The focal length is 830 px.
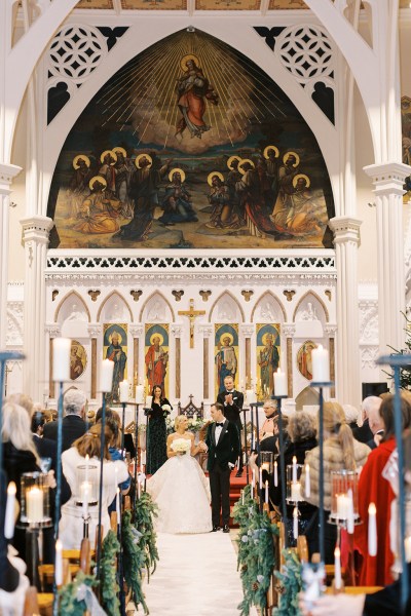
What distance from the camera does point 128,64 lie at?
66.5 feet

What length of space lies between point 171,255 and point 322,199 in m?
3.91

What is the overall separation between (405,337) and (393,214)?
6.50 feet

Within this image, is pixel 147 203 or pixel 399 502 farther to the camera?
pixel 147 203

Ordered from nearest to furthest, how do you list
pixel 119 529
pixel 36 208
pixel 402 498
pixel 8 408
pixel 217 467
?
pixel 402 498 < pixel 8 408 < pixel 119 529 < pixel 217 467 < pixel 36 208

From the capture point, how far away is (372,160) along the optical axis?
19.9m

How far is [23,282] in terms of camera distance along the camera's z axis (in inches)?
773

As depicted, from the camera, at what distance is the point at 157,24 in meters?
20.1

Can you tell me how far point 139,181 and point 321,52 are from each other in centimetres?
542

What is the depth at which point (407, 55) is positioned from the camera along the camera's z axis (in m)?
19.6

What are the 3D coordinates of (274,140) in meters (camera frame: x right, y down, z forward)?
(1.71, -4.14, 20.38)

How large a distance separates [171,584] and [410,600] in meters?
6.44

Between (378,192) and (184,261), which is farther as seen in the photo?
(184,261)

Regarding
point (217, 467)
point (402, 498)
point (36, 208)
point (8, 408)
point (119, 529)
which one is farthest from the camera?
point (36, 208)

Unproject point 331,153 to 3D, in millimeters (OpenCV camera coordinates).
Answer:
(3032, -3726, 19922)

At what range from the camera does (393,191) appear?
1309cm

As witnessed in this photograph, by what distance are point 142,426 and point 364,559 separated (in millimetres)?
13615

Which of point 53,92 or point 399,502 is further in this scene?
point 53,92

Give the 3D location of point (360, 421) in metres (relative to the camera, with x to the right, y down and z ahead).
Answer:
(3.26, 2.39, 17.42)

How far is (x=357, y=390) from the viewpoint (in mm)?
18094

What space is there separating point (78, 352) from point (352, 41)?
391 inches

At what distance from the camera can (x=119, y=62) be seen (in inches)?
790

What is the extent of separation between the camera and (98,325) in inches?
777
